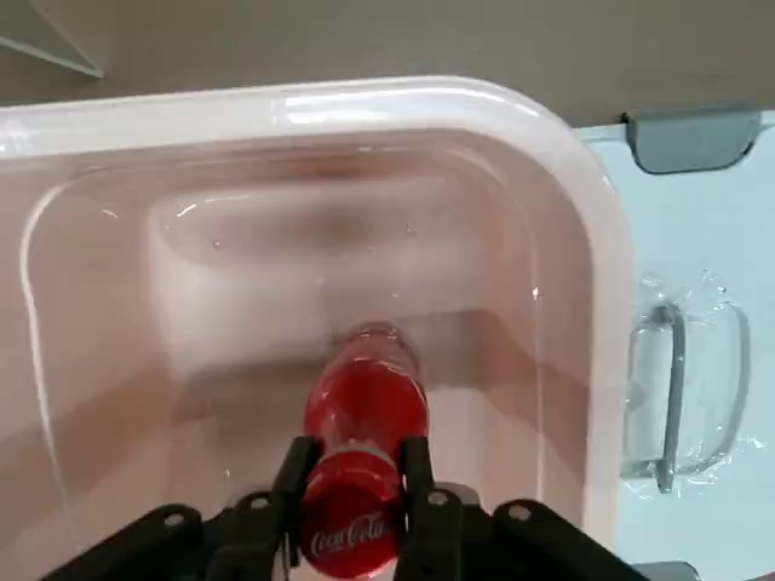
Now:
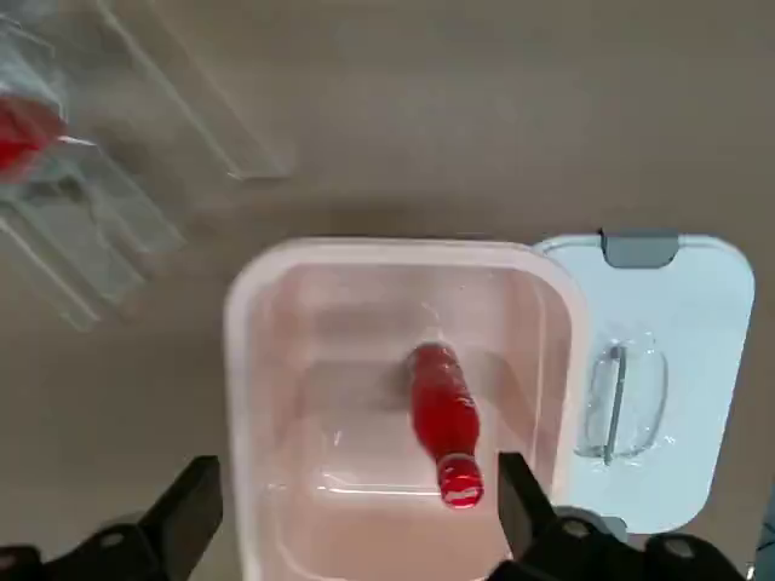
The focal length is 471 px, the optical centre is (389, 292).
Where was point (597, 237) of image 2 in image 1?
[619, 127]
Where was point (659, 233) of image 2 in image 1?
[720, 108]
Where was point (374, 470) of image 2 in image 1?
hidden
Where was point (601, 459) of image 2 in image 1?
[651, 480]
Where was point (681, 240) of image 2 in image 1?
[764, 118]
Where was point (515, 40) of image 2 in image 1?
out of view
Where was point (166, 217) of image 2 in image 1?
out of view
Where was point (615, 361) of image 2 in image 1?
[665, 328]
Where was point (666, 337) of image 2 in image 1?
[743, 282]
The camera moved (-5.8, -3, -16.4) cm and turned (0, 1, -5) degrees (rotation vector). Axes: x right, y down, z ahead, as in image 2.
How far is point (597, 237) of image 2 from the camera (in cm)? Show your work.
In image 1: (619, 127)
Lens distortion: small
Without the rotation = (619, 127) rotated by (0, -1, 5) degrees = (622, 149)
Parallax in y = 149 - 237 = -88 px
Pixels from centre = 149 - 292 = -143 px
Depth = (focal length * move down - pixels from centre * move ahead) / parallax = (471 * (-3) - (-143) * (-16.4)) / (-88) = (-1413 - 2345.2) / (-88) = -3758.2 / (-88) = 42.7 cm
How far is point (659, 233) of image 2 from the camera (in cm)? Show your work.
In image 1: (720, 108)
Lens distortion: small
Without the rotation = (720, 108) rotated by (0, -1, 5) degrees = (722, 139)
Parallax in y = 139 - 233 = -94 px
Pixels from centre = 139 - 292 = -153 px
Depth = (focal length * move down - pixels from centre * move ahead) / parallax = (471 * (-3) - (-153) * (-16.4)) / (-94) = (-1413 - 2509.2) / (-94) = -3922.2 / (-94) = 41.7 cm
